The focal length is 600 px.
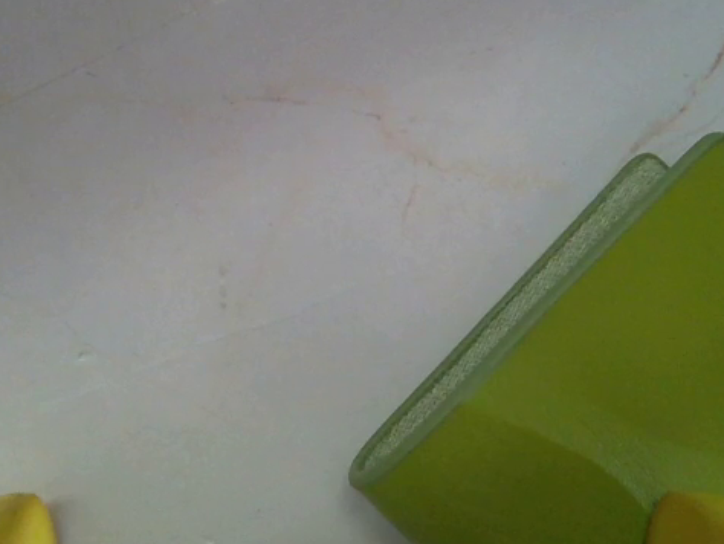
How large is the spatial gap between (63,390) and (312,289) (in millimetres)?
43

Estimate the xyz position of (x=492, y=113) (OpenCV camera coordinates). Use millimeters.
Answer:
(22, -27, 105)

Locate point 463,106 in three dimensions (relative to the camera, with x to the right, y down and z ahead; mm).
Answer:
(17, -28, 104)

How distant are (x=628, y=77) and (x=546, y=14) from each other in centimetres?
1.8

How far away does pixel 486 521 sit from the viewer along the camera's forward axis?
0.284 ft

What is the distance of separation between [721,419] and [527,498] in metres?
0.033

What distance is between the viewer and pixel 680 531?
0.086m

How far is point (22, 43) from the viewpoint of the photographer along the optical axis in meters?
0.096

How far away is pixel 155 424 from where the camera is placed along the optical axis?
9.5 cm

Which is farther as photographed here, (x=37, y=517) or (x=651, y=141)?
(x=651, y=141)

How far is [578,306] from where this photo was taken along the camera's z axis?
0.292 ft

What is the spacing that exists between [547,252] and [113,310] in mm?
73

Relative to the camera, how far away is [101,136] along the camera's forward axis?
0.317ft

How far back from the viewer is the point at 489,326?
0.100 metres

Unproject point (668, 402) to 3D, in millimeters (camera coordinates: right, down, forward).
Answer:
(46, 20, 91)

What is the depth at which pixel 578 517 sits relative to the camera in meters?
0.088

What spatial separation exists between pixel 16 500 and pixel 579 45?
0.117 meters

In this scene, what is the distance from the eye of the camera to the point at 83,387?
9.4cm

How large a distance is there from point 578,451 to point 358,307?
0.132 feet
